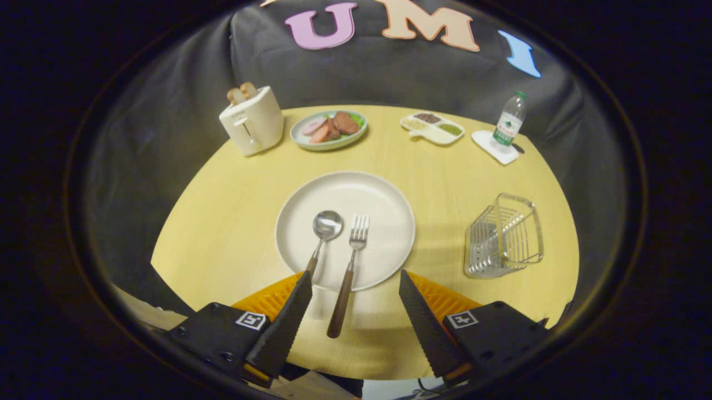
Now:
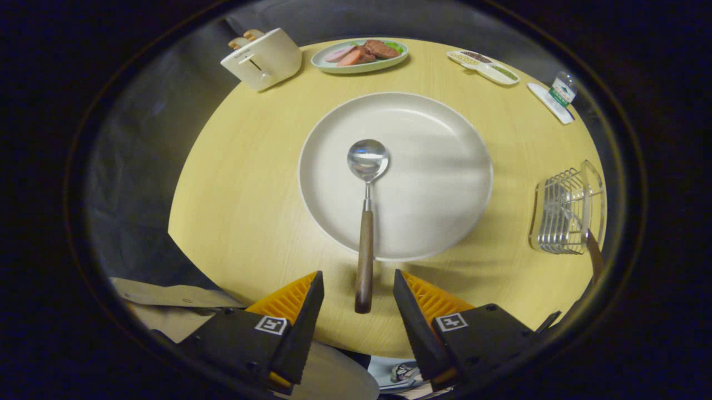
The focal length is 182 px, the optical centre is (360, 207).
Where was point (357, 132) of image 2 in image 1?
[321, 204]
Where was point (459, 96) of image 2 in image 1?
[403, 167]
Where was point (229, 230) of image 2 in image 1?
[214, 273]
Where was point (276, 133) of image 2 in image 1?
[258, 198]
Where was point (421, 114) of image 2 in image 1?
[368, 187]
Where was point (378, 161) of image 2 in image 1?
[334, 226]
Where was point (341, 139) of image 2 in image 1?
[309, 209]
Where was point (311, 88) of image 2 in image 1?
[288, 160]
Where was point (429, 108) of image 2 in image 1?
[374, 182]
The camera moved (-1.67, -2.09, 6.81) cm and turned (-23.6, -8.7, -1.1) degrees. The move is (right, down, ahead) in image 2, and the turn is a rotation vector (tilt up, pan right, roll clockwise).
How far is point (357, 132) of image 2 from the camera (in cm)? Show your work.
In image 1: (321, 204)
Lens distortion: too large to triangulate
Depth by eye ≈ 20.8 cm
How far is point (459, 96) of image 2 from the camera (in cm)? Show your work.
In image 1: (403, 167)
Lens distortion: too large to triangulate
Depth by eye ≈ 20.5 cm
